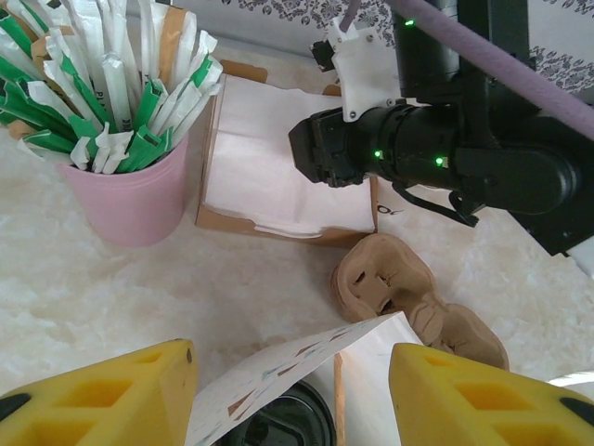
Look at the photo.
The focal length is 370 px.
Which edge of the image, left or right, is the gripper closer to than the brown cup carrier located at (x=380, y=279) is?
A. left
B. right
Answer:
A.
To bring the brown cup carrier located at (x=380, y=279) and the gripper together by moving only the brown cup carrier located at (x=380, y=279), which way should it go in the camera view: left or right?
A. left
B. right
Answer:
A.
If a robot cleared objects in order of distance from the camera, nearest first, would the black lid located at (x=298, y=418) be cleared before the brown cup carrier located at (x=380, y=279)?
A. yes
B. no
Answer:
A.
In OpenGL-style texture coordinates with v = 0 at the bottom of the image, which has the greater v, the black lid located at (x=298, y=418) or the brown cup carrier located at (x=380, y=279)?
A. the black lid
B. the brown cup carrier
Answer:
B.
